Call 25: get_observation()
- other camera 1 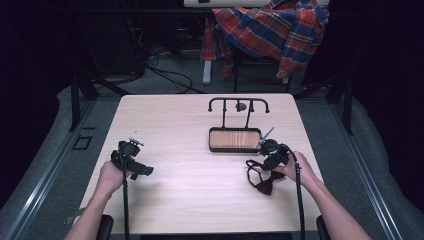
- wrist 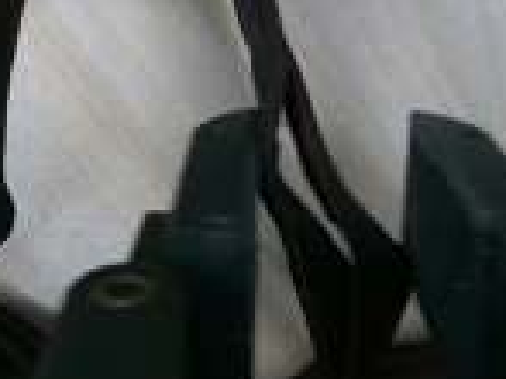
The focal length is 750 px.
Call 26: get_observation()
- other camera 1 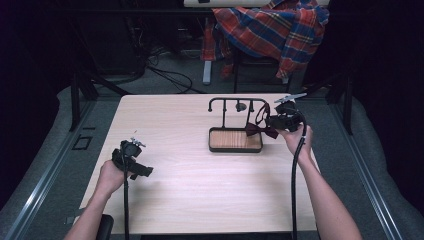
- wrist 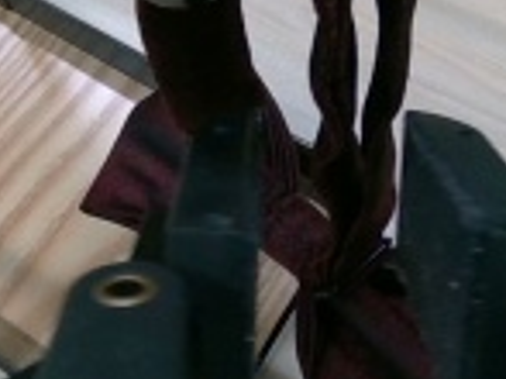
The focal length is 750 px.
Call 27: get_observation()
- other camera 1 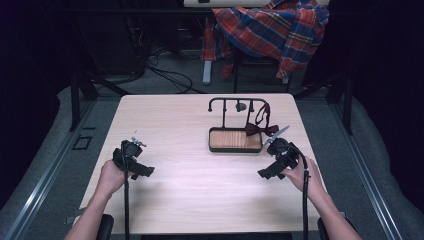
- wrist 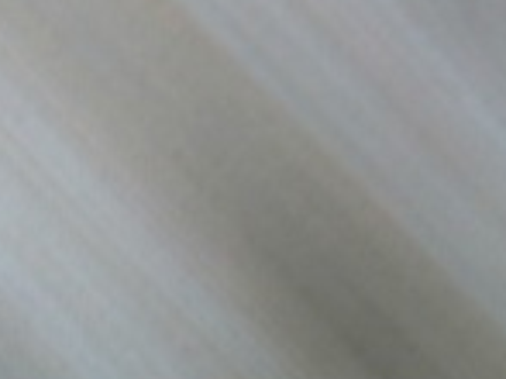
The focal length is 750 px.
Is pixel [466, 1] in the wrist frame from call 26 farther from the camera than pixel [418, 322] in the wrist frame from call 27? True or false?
True.
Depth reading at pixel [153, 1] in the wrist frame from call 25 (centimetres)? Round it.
12
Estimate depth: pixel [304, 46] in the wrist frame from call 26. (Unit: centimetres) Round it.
27
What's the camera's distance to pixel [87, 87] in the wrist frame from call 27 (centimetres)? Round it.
19
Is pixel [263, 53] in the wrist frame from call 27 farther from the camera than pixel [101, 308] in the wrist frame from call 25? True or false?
True.
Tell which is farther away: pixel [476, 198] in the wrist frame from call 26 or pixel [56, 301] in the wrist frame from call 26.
pixel [56, 301] in the wrist frame from call 26
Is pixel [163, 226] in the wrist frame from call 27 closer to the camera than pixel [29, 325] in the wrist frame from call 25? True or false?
False.
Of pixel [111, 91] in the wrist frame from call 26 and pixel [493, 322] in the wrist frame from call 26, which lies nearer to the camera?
pixel [493, 322] in the wrist frame from call 26
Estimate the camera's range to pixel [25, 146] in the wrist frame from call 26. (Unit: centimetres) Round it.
25
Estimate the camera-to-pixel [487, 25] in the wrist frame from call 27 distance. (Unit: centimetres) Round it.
18
